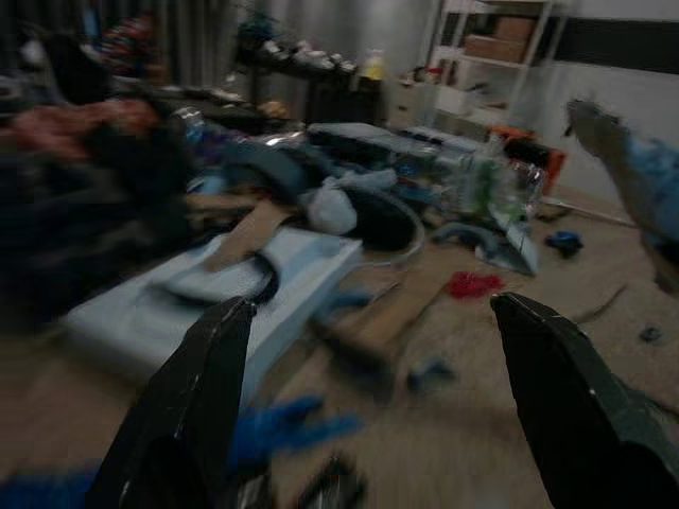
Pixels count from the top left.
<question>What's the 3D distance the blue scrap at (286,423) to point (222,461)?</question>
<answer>13.1 cm</answer>
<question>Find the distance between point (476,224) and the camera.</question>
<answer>49.5 cm</answer>
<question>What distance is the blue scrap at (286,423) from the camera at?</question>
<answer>20.5 cm</answer>
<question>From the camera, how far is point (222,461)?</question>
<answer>8.2 cm</answer>
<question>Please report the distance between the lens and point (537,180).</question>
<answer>51.3 cm</answer>
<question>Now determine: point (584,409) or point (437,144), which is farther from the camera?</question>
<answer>point (437,144)</answer>
